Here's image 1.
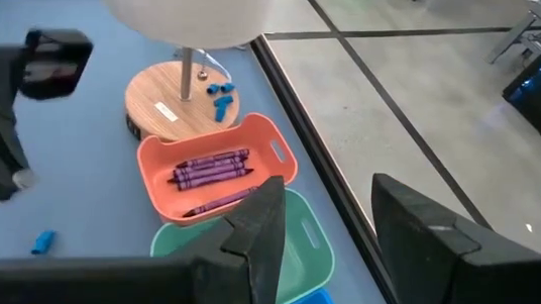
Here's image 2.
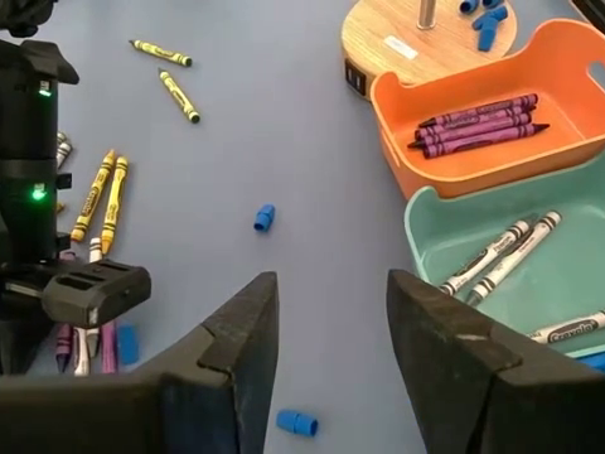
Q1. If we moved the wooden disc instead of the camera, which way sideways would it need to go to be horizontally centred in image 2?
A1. Left.

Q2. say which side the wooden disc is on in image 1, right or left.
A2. Left.

